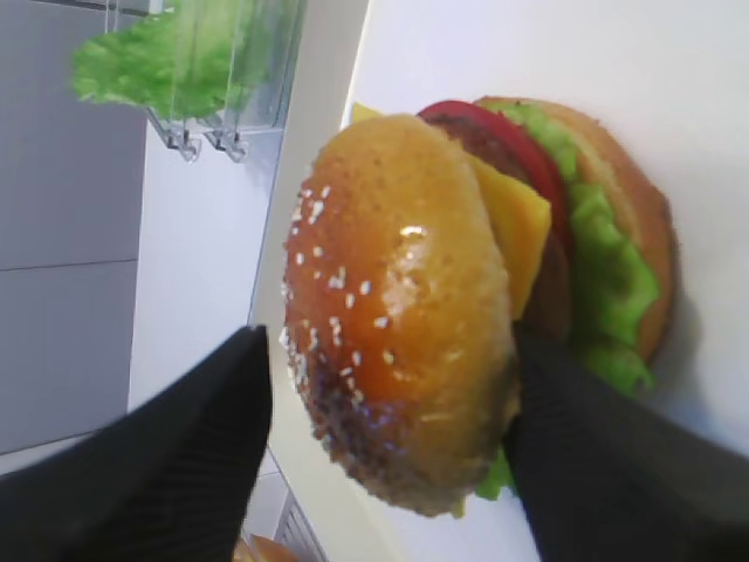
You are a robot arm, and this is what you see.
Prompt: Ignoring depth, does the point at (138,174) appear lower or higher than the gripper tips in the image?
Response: Higher.

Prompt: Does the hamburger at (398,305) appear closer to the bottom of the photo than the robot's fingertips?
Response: No.

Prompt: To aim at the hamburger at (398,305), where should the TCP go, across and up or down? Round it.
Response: Right: 0 cm, up: 3 cm.

